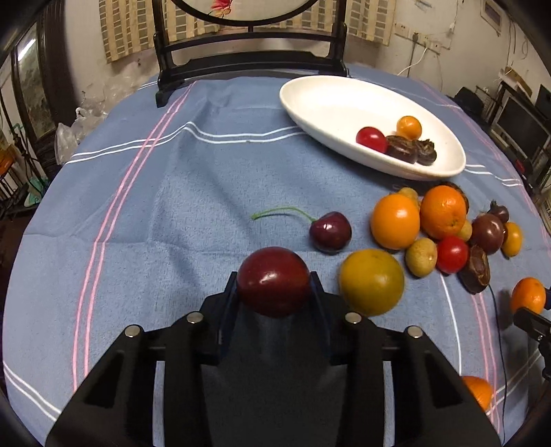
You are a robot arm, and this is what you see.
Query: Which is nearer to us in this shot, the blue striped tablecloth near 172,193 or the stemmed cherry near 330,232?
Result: I'd say the stemmed cherry.
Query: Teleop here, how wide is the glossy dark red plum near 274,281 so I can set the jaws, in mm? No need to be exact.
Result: Just about 35 mm.
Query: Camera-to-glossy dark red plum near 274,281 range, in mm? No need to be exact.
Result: The camera is 93 mm from the glossy dark red plum near 274,281.
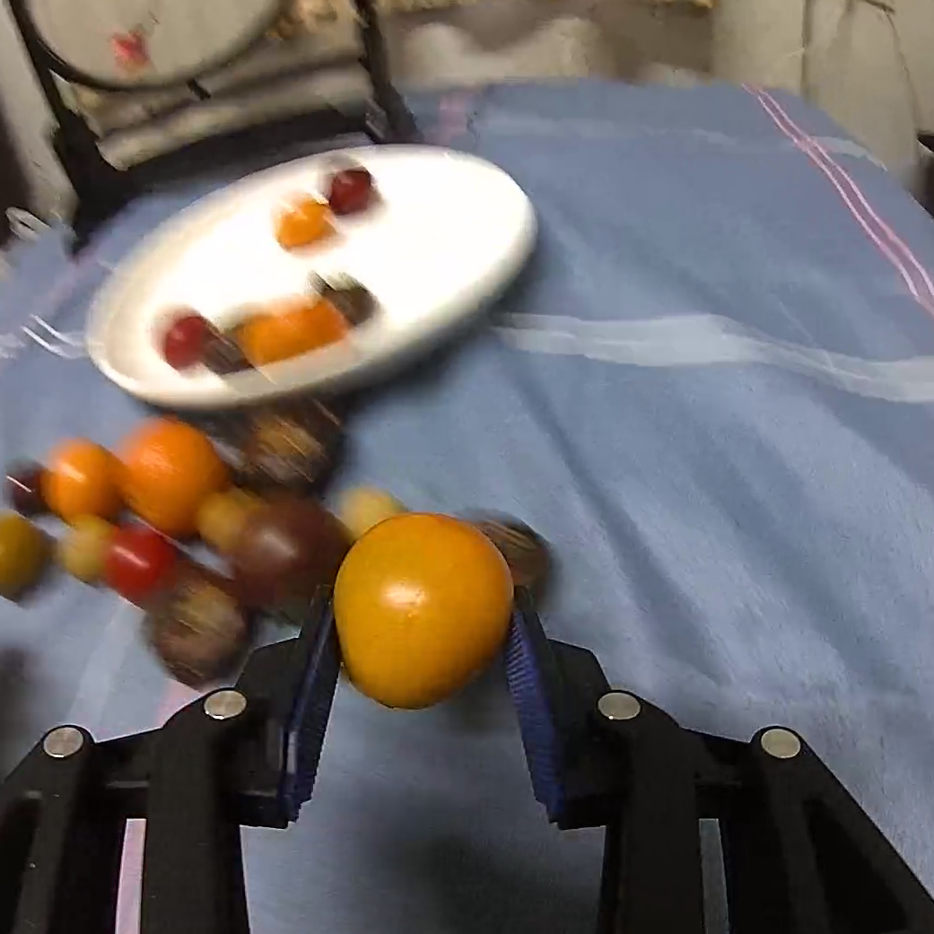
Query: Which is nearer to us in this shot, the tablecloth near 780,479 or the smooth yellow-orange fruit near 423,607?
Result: I'd say the smooth yellow-orange fruit.
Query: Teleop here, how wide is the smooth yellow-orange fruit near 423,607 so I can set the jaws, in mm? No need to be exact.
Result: Just about 35 mm.
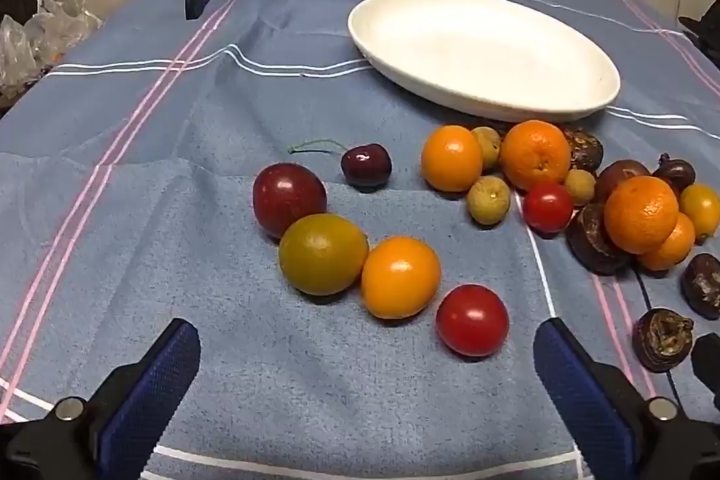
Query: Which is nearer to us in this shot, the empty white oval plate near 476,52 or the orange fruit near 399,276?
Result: I'd say the orange fruit.
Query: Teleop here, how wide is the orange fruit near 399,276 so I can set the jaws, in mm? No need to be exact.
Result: Just about 35 mm.
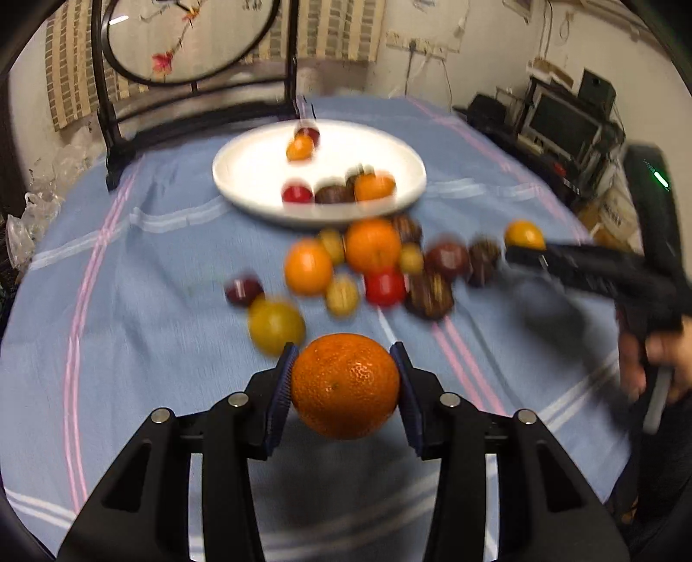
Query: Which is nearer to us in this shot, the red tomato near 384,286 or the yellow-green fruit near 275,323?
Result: I'd say the yellow-green fruit.
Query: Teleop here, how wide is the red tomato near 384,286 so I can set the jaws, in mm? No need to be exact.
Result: Just about 29 mm.
